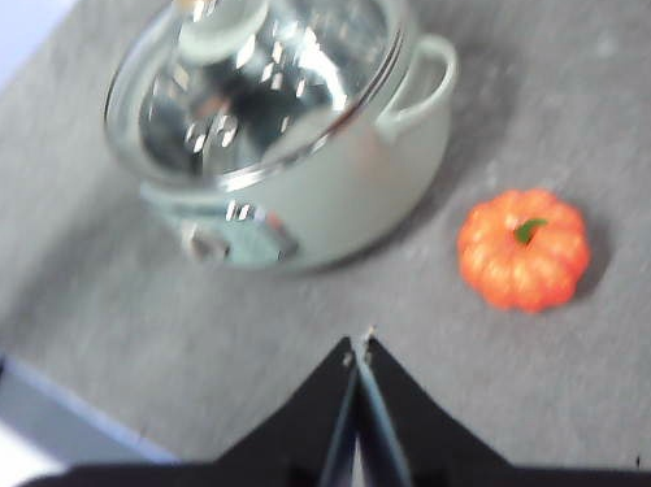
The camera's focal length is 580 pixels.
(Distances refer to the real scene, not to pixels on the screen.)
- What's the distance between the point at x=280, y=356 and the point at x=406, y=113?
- 20.8 cm.
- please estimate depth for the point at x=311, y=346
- 44.2 cm.
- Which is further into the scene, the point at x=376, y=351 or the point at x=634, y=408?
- The point at x=634, y=408.
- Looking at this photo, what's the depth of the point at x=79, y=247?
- 60.4 cm.
